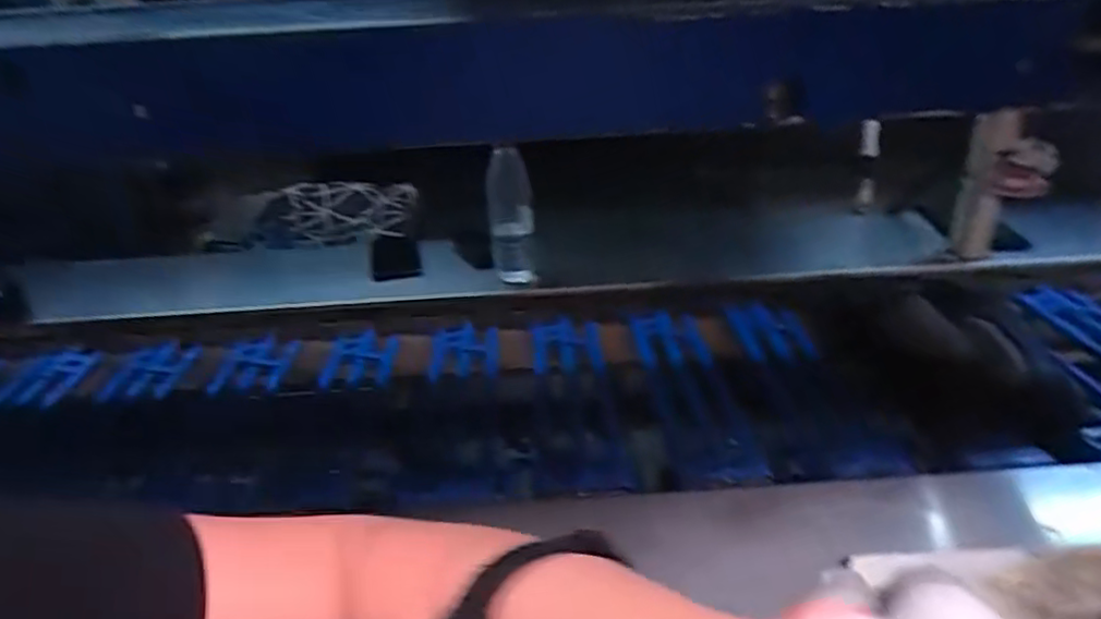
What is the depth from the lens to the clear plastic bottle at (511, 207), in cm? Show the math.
Edge pixels: (506, 145), (515, 285)
Physical span parallel to the image plane ≈ 20.5 cm
Span in the image = √((515 − 506)² + (285 − 145)²) = 140 px
Focal length ≈ 720 px
Distance = focal length × physical span ÷ span in the image = 720 × 20.5 ÷ 140 = 105.4 cm
